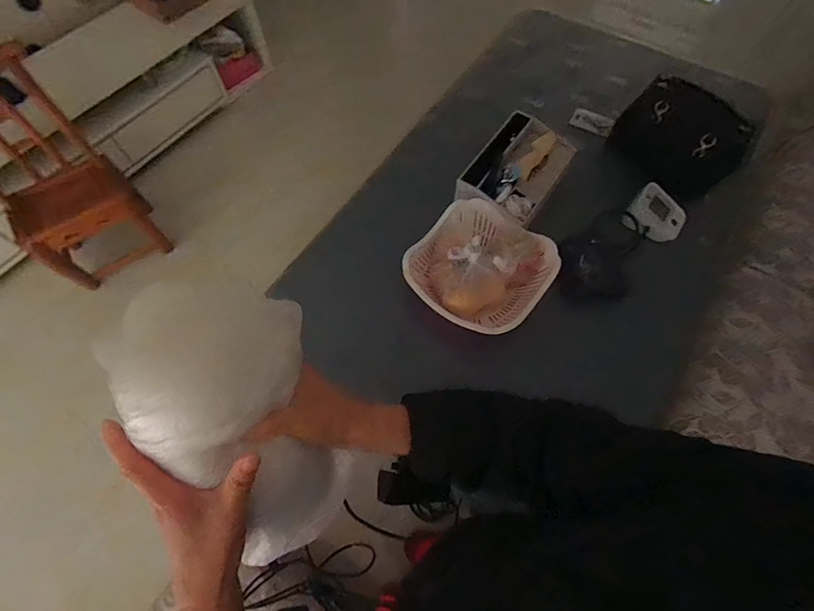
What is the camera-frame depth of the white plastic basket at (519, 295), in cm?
79.4
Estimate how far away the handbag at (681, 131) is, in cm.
87.5
